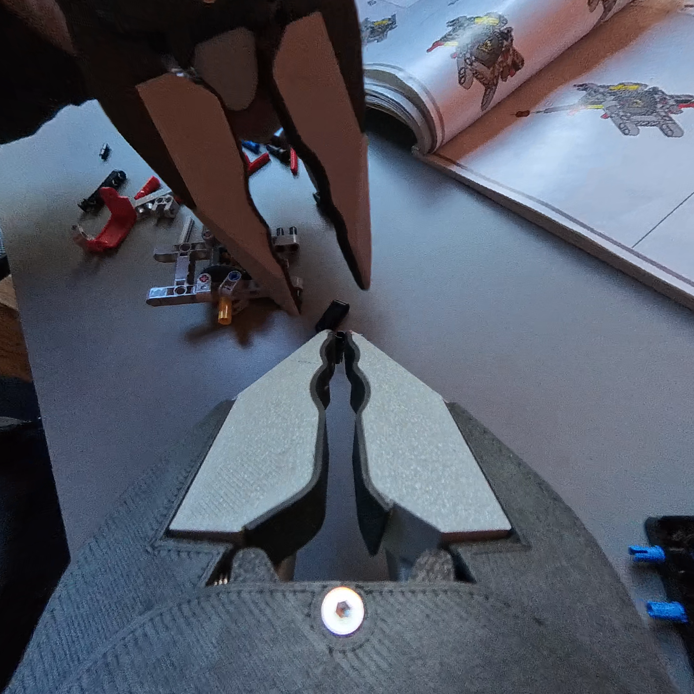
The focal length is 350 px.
- Which is the more faraway one, the open instruction booklet seen at (581, 139) or the point at (125, 25)?
= open instruction booklet seen at (581, 139)
- Tell me the distance between the camera and the orange pin seen at (225, 312). (in cm) Just the number.
= 19.2
- which one closer to camera, the point at (78, 83) or the point at (357, 559)?
= point at (357, 559)
- In this photo, does the point at (428, 470) lie less than 3 cm from the point the shot was taken from? True or false?
= False
- Give me the range from the camera to the point at (430, 322). (in cm) Just the number.
= 18.0
- Compare the depth of the point at (509, 341) and the point at (391, 501). Which is farther?
= point at (509, 341)
